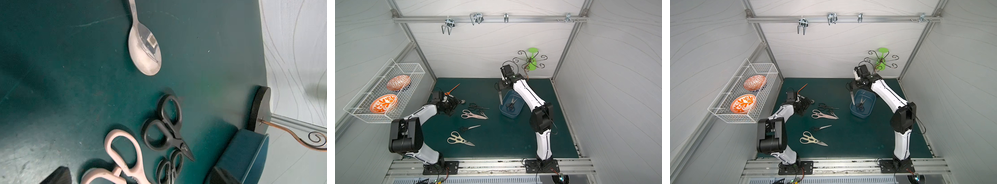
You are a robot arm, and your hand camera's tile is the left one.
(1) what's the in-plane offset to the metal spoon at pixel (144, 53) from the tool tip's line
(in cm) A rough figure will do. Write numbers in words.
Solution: Right by zero centimetres and up by five centimetres
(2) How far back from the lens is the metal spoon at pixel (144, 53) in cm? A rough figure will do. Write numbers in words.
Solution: Fifteen centimetres
